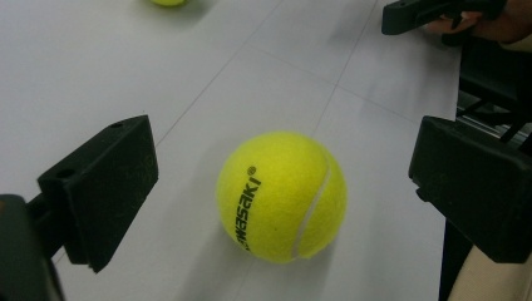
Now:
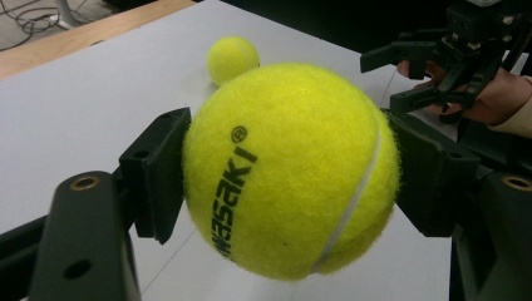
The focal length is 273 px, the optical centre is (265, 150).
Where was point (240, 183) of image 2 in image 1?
moved
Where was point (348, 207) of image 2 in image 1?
moved
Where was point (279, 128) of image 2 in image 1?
moved
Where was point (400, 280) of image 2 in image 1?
[384, 249]
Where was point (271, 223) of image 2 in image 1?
moved
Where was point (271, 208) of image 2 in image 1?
moved
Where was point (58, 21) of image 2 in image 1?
out of view
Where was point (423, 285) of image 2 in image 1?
[412, 253]
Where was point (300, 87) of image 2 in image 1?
moved
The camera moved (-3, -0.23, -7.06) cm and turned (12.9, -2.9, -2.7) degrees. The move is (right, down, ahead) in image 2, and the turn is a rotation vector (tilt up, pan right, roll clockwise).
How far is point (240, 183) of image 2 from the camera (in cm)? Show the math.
Match in image 1: it moved, so can't triangulate
Depth: about 7.4 cm
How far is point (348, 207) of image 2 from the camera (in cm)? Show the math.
Match in image 1: it moved, so can't triangulate
Depth: about 7.1 cm
